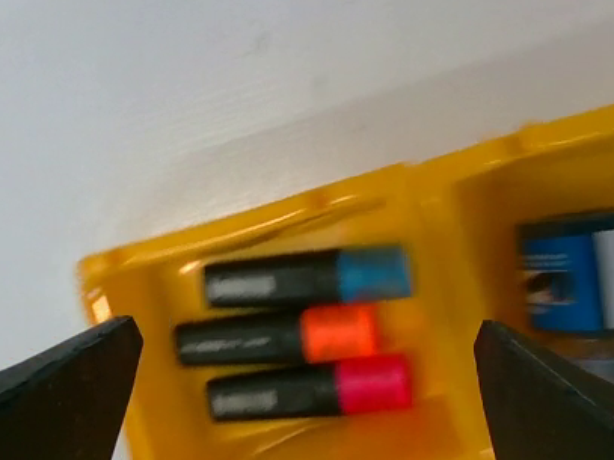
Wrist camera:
The camera is separated from the surface at (402,450) by 231mm.
Measured point to point, the surface at (402,450) and the surface at (157,59) are 227mm apart.
From the camera, the surface at (68,322) is more distant than the surface at (373,457) by 104mm.
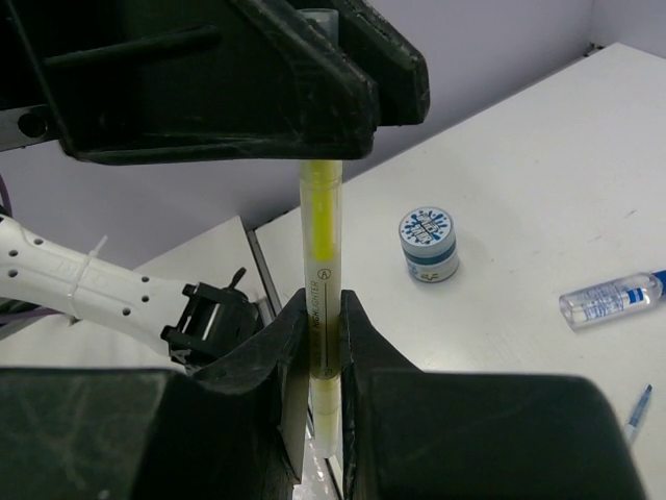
The camera is separated from the surface at (281,273) by 591mm.
Measured point to point, the surface at (493,201) and the surface at (494,33) are 310mm apart.
From the camera, the surface at (475,227) is more distant than the surface at (337,111) by 467mm.
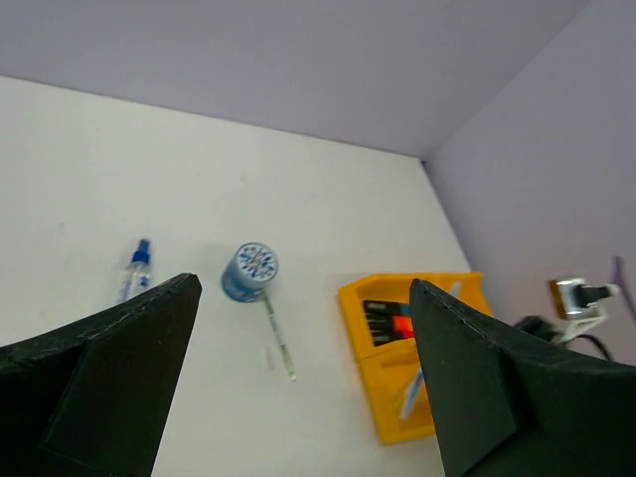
The camera is separated from the surface at (209,227) by 620mm.
Measured point to point, the surface at (209,227) and the surface at (239,19) are 326mm apart.
From the camera, the surface at (239,19) is more distant than the surface at (534,370) by 535mm.
